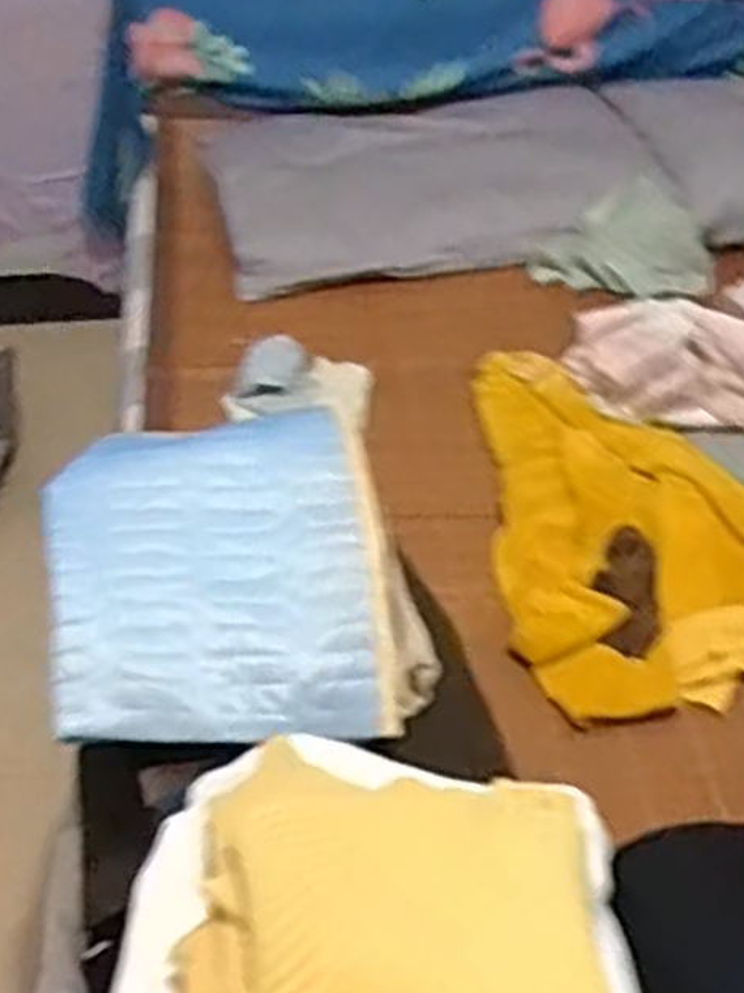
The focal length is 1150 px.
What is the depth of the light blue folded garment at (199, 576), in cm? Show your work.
Opposite edges: (46, 573), (384, 573)
True size: about 24.1 cm
Apparent size = 384 - 46 = 338 px
Depth = focal length * true size / apparent size = 1150 * 24.1 / 338 = 82.0 cm
